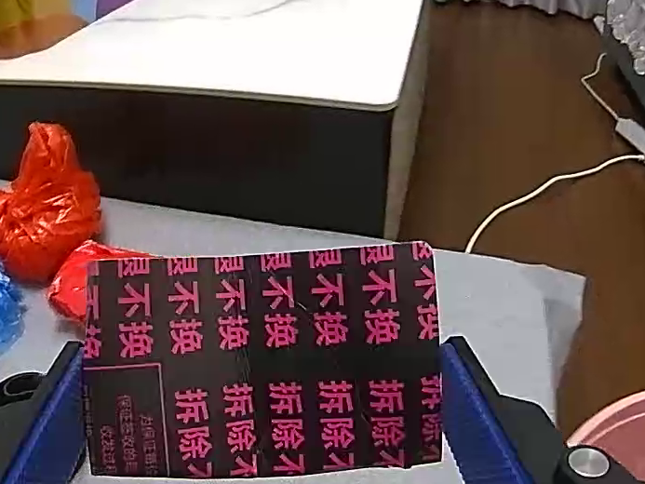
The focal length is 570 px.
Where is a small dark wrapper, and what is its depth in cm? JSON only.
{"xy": [262, 364], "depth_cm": 11.3}
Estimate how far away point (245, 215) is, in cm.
40.4
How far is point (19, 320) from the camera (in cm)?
33.4
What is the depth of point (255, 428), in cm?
11.0
